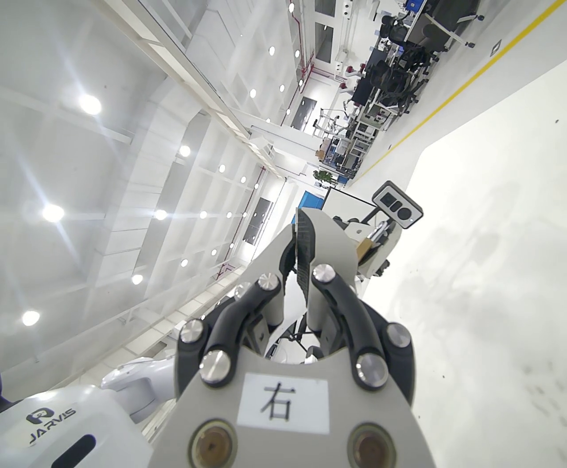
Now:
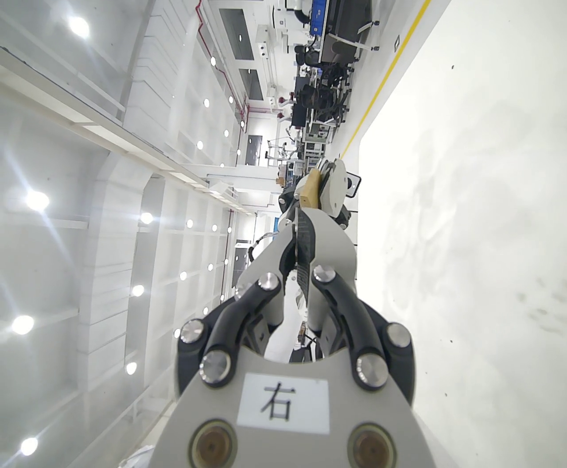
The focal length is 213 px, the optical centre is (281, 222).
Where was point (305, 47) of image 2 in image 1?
[394, 19]
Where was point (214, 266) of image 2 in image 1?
[232, 215]
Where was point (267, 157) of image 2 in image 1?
[315, 125]
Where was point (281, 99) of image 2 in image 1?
[349, 68]
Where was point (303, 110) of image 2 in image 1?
[369, 87]
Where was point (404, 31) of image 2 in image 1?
[508, 38]
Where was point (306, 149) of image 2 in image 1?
[357, 129]
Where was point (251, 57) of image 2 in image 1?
[332, 13]
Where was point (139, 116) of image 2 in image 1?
[203, 46]
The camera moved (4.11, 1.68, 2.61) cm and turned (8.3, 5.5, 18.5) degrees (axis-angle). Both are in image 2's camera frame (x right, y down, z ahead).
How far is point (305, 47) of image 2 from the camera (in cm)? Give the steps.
In image 1: (394, 19)
Lens distortion: too large to triangulate
Depth ≈ 376.0 cm
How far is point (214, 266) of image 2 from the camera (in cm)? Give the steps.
In image 1: (232, 215)
Lens distortion: small
Corrected for the turn = (232, 215) rotated by (-8.3, -5.5, -18.5) degrees = (215, 266)
Disparity in x = 215 - 214 = 1 px, too small to triangulate
Depth ≈ 643.2 cm
